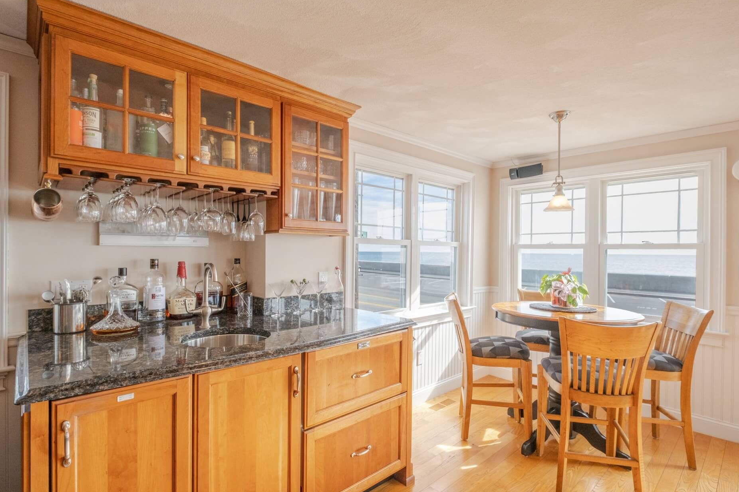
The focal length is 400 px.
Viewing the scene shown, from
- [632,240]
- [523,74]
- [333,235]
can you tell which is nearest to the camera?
[523,74]

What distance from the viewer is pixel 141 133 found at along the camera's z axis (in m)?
1.76

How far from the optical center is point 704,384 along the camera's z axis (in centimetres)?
298

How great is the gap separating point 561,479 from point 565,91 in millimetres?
2185

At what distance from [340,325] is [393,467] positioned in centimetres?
85

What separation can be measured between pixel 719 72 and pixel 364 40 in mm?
1866

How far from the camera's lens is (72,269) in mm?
1938

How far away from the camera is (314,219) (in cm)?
242

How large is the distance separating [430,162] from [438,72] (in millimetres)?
1434

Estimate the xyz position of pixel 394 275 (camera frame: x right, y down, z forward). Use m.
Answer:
(0.22, 0.25, 3.39)

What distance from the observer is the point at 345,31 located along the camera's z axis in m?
1.74

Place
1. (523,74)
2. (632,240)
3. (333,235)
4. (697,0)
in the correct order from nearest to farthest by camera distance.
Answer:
(697,0) < (523,74) < (333,235) < (632,240)

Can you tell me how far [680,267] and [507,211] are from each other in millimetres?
1508

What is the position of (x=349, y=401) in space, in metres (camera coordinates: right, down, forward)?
(-0.10, 0.77, 1.98)

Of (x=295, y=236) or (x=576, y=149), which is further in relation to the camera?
(x=576, y=149)

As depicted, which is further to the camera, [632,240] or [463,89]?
[632,240]

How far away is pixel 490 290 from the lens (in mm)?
4237

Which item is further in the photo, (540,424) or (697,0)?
(540,424)

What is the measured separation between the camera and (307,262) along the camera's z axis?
8.76ft

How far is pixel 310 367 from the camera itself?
181cm

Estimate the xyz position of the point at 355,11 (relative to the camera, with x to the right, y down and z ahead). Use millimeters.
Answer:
(-57, -938, 1591)

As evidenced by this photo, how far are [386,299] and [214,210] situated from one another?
1.69 m

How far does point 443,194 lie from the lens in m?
3.86
